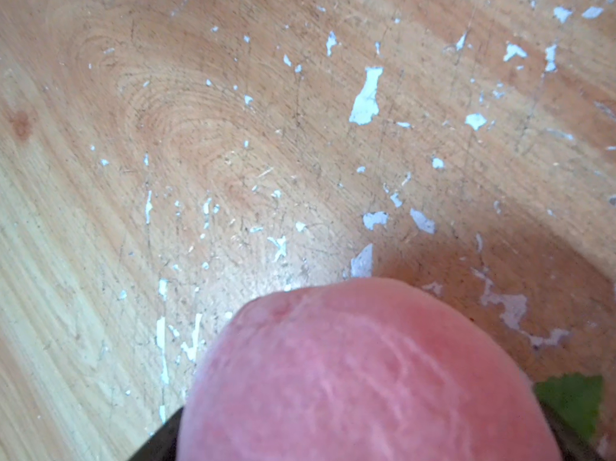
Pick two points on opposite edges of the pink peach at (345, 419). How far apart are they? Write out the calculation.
Actual size ~ 6.6 cm
Opposite edges: (181, 419), (545, 419)
Size in the image = 545 - 181 = 364 px
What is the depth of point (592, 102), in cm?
11.6
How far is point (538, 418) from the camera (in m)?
0.071
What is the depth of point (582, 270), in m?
0.112
